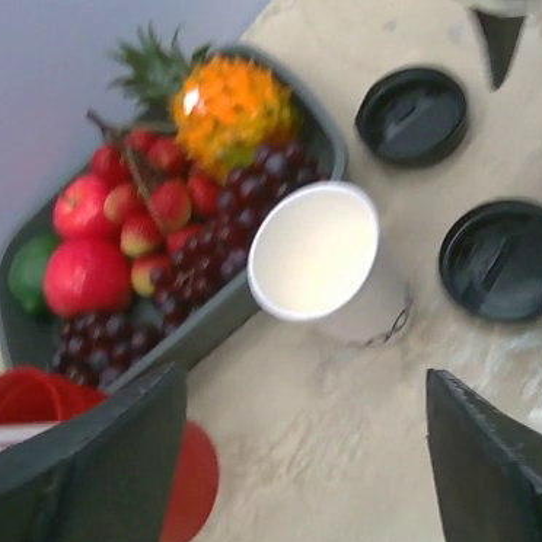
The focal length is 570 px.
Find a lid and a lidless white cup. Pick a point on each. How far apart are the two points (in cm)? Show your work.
Lid: at (503, 251), depth ≈ 40.3 cm
Lidless white cup: at (324, 273), depth ≈ 38.4 cm
Difference in the image plane ≈ 12.8 cm
Depth difference = 40.3 - 38.4 = 1.9 cm
Straight-line distance = √(difference in the image plane² + depth difference²) = √(12.8² + 1.9²) = 12.9 cm
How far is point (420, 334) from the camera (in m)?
0.41
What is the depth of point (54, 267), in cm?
49.9
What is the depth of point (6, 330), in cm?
52.2
